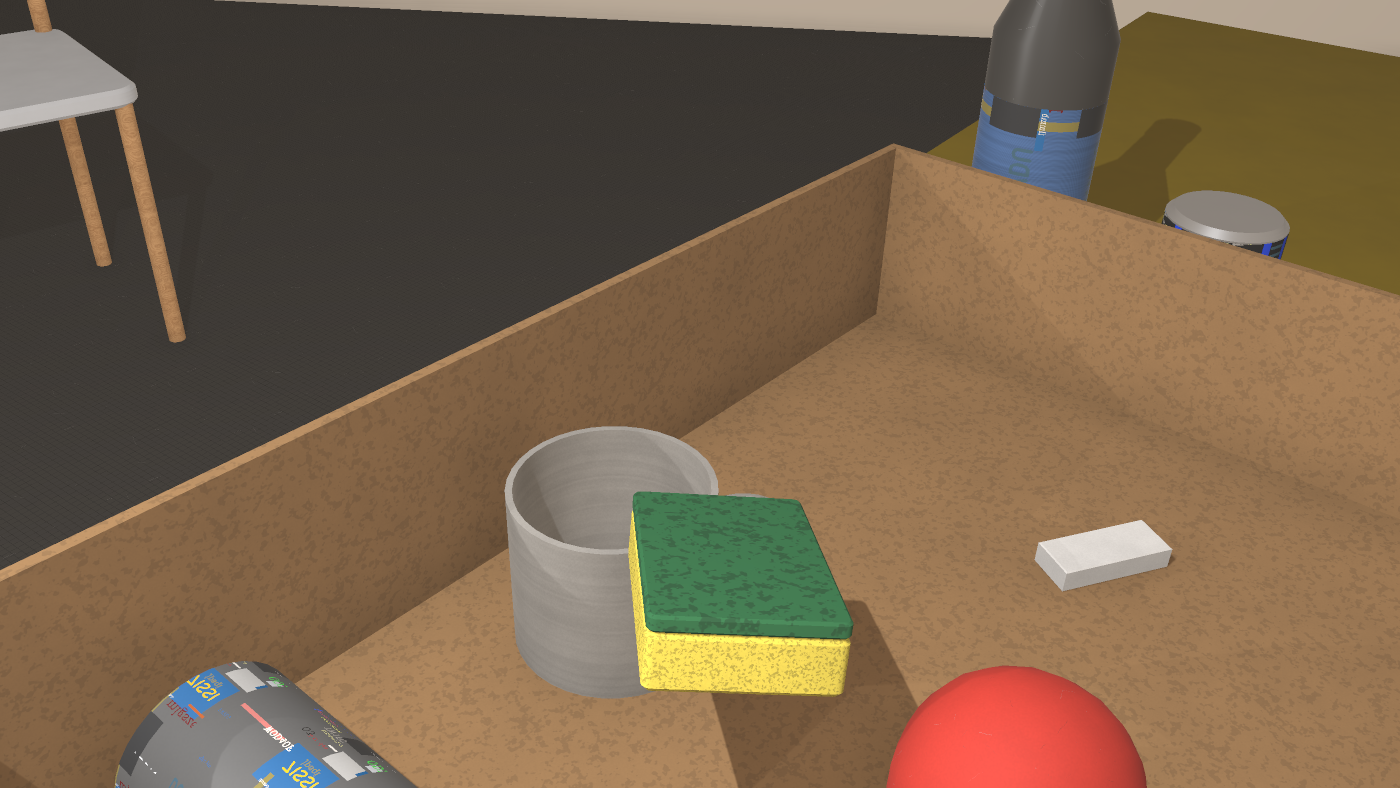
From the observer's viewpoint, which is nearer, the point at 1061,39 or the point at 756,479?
the point at 756,479

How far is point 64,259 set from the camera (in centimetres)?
242.2

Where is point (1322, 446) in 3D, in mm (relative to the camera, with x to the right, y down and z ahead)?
(334, 28, 653)

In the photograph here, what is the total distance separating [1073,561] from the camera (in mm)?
586

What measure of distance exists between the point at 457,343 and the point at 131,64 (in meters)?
1.929

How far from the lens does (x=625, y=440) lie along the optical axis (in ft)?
1.816

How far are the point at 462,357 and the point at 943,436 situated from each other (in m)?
0.297

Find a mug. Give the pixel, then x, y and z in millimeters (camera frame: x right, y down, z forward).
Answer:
(582, 584), at (-47, 76, 487)

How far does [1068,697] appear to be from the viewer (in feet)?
1.237

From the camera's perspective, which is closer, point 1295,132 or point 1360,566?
point 1360,566

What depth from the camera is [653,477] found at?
56.1 centimetres

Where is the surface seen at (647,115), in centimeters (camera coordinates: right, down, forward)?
(-13.9, -73.7, 321.8)

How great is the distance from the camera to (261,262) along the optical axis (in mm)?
2435

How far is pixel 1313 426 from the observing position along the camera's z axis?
652 mm

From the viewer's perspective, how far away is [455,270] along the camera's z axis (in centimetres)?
242.8

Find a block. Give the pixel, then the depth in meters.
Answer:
(1102, 555), 0.590 meters

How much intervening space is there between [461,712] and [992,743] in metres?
0.240

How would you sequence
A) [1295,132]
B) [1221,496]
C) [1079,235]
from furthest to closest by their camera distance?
[1295,132] > [1079,235] > [1221,496]

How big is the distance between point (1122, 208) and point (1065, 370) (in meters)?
0.313
